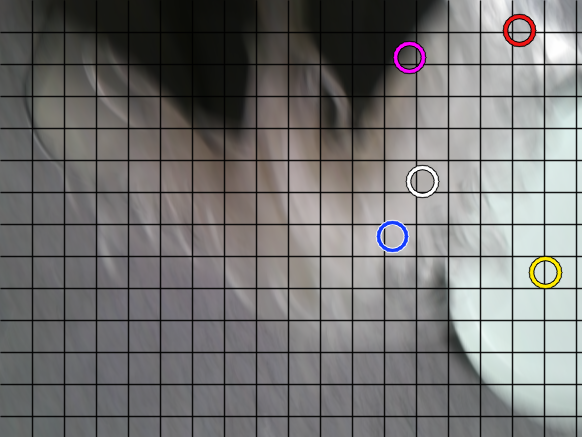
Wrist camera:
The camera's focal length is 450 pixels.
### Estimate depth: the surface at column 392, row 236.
It's 12.0 cm away.

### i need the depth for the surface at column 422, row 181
The depth is 11.8 cm.

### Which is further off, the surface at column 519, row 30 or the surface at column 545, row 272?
The surface at column 545, row 272 is more distant.

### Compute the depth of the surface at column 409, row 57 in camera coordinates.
I'd say 10.6 cm.

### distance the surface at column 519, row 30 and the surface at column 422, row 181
Around 6.0 cm, point to point.

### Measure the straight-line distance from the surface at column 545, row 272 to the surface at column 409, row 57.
approx 16.0 cm

